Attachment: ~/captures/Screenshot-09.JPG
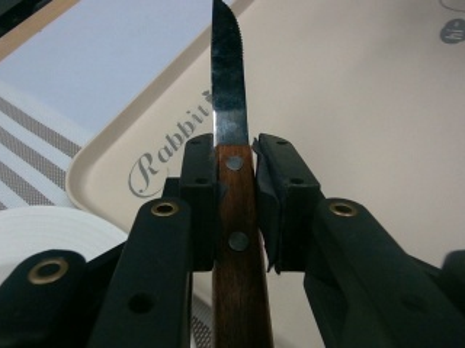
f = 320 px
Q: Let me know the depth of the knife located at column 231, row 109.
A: 4.5 inches
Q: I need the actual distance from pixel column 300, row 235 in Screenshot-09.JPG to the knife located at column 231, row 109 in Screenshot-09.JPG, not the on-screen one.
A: 2.1 inches
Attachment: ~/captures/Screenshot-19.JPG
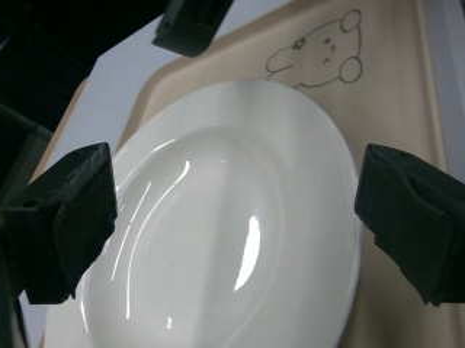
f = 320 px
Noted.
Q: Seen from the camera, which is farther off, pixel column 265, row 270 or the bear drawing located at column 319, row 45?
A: the bear drawing located at column 319, row 45
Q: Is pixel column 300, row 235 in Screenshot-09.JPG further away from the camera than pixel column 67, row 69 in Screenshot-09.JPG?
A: no
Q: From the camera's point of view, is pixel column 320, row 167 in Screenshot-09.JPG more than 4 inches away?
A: yes
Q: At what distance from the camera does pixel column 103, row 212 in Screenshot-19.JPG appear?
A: 3.6 inches
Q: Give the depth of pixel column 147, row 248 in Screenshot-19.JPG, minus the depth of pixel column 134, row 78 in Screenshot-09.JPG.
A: -1.9 inches
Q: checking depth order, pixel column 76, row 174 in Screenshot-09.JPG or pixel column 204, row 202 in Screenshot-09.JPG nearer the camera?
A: pixel column 204, row 202 in Screenshot-09.JPG
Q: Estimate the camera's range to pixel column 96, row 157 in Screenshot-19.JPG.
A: 3.6 inches
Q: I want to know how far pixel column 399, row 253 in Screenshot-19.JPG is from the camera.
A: 3.4 inches
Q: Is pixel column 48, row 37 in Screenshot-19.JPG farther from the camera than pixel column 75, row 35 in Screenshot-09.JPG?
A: yes
